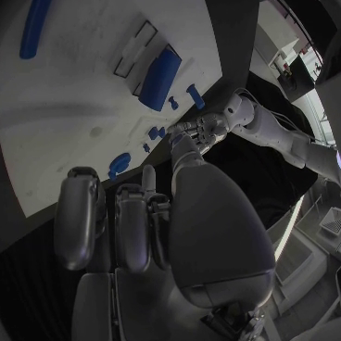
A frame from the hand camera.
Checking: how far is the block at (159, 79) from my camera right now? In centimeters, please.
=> Approximately 12.3 centimeters.
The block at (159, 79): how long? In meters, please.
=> That's around 0.065 meters.
